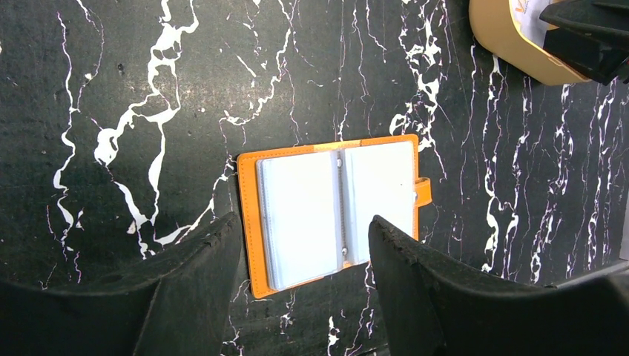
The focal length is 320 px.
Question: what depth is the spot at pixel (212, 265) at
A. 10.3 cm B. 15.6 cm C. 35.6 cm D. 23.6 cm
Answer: A

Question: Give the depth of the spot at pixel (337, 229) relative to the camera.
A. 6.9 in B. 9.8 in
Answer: B

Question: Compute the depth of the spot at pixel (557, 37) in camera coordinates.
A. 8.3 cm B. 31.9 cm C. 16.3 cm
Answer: B

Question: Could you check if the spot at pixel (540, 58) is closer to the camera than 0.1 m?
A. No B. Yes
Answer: A

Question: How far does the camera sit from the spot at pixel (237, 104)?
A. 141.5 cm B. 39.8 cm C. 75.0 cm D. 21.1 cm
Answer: D

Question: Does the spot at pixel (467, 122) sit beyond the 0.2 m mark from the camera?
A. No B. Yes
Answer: B

